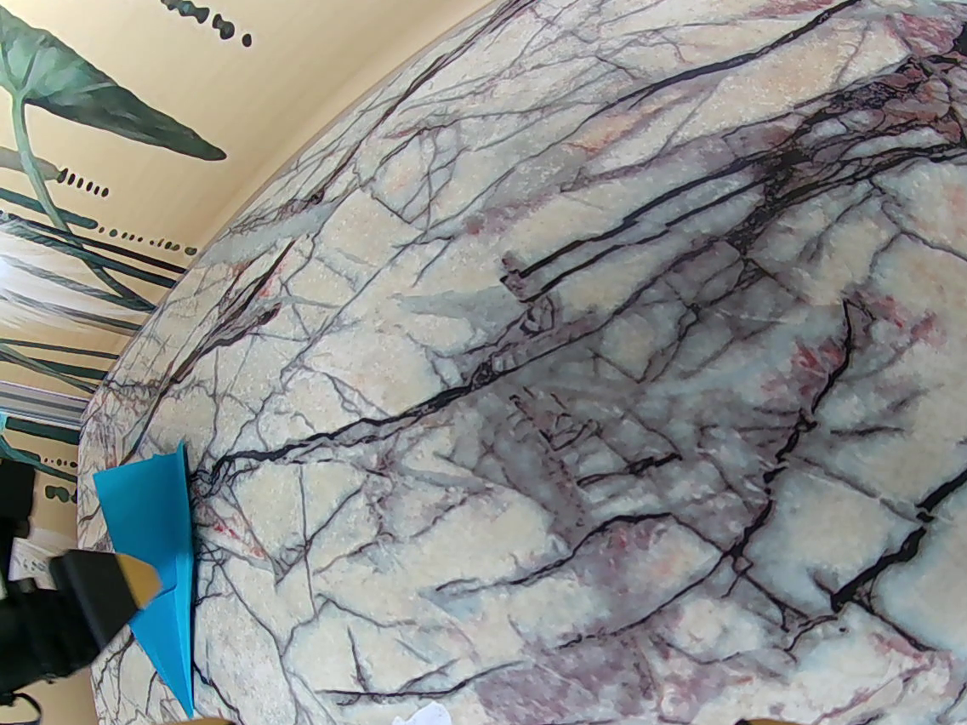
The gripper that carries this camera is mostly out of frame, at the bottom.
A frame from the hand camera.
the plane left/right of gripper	Left.
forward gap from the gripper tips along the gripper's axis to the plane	22 centimetres.
